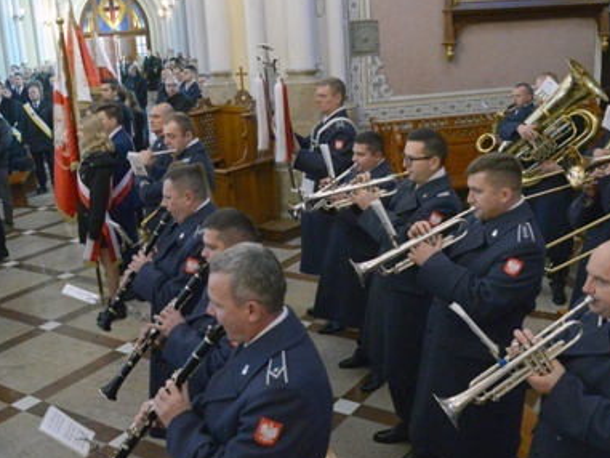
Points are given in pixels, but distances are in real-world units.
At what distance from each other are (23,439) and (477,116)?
7.32 m

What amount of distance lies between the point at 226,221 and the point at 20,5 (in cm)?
2452

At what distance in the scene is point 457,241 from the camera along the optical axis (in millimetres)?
3225

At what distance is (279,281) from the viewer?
2158 mm

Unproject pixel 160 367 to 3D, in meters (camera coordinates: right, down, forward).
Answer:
(-0.75, 0.72, 3.47)

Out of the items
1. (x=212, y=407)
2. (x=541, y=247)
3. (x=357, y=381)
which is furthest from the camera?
(x=357, y=381)

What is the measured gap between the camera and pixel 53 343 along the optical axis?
18.9ft

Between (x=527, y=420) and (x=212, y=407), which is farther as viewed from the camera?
(x=527, y=420)

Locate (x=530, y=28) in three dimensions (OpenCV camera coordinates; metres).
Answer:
(3.30, -2.94, 9.80)

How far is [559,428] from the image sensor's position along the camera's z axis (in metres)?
2.30

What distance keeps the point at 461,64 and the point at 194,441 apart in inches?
338

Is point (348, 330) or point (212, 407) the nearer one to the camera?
point (212, 407)

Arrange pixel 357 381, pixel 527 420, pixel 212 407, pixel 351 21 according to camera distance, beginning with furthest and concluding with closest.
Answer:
1. pixel 351 21
2. pixel 357 381
3. pixel 527 420
4. pixel 212 407

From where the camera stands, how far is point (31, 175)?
11084 mm

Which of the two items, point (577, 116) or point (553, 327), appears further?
point (577, 116)

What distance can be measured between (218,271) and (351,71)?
24.6ft

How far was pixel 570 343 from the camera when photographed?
235cm

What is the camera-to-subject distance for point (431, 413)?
126 inches

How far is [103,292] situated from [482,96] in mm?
6210

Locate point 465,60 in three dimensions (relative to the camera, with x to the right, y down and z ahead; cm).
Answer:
(232, -245, 969)

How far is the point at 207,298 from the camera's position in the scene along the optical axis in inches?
114

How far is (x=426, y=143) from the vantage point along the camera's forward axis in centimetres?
369

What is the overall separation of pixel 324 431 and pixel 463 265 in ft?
4.50
